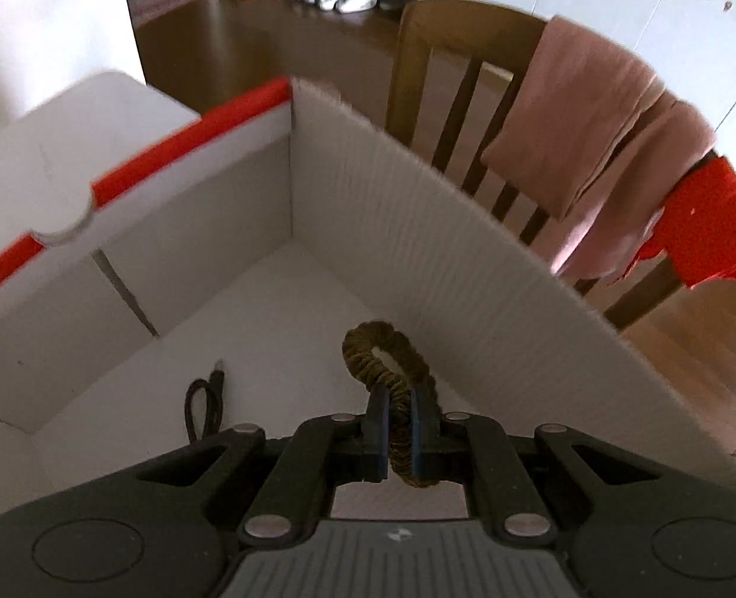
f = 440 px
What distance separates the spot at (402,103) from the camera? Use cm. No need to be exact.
53 cm
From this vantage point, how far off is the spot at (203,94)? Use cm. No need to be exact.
147 cm
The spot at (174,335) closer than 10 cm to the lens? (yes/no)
No
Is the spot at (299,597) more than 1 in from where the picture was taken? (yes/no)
Yes
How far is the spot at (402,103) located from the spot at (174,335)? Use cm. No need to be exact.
44 cm
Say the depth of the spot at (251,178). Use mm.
191 mm
